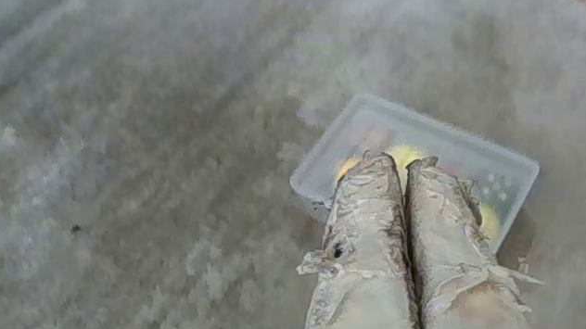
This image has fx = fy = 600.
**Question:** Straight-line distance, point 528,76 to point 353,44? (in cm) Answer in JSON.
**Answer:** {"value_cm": 28.5}

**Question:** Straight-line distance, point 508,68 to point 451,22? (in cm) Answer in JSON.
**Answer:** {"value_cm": 13.6}

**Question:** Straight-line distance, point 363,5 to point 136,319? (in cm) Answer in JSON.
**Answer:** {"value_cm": 63.6}

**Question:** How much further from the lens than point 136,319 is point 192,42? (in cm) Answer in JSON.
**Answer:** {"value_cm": 28.2}

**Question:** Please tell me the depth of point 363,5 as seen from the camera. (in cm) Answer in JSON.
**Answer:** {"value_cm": 104.5}

